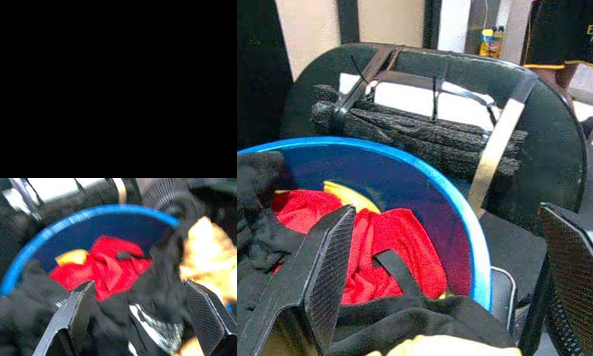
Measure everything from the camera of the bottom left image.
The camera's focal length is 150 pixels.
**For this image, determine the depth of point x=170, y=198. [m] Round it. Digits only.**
0.54

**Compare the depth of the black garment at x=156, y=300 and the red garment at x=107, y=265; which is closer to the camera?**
black garment

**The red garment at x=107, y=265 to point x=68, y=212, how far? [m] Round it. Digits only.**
0.12

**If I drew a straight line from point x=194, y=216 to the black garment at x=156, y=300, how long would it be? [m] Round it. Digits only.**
0.54

